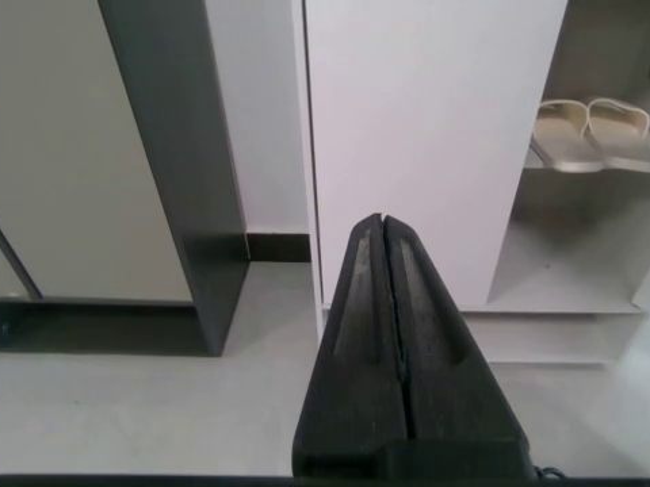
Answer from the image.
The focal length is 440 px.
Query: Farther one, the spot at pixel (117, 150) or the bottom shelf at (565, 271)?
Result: bottom shelf at (565, 271)
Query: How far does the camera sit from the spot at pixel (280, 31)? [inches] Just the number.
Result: 26.3
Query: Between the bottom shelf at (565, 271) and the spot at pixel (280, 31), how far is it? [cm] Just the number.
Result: 55.7
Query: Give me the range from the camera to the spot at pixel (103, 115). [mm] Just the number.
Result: 485
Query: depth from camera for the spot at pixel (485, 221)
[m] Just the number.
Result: 0.536
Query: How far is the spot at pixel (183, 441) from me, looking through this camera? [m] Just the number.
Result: 0.642
